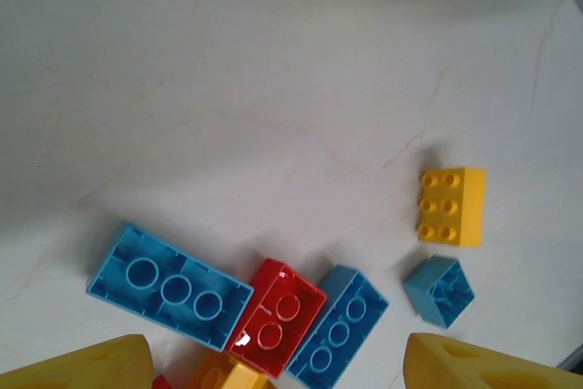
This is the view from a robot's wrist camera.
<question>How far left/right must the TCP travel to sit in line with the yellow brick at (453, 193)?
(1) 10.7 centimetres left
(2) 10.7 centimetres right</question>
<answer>2</answer>
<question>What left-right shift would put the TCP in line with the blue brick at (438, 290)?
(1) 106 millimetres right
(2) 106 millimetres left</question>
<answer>1</answer>
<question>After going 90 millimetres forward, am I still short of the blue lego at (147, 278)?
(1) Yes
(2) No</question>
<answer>2</answer>
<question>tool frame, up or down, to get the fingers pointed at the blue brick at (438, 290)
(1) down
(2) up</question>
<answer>1</answer>
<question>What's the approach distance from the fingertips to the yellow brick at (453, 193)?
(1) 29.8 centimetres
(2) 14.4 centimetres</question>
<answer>2</answer>
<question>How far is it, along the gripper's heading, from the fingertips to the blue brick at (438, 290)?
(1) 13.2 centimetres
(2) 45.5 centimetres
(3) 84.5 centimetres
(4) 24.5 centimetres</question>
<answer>1</answer>
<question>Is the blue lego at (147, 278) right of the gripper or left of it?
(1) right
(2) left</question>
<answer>2</answer>
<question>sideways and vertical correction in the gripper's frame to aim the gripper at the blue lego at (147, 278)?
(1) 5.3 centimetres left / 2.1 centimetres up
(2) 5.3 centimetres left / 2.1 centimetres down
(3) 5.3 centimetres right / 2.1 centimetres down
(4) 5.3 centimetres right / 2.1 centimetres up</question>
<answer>2</answer>
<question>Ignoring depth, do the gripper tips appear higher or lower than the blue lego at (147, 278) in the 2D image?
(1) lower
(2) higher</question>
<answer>1</answer>
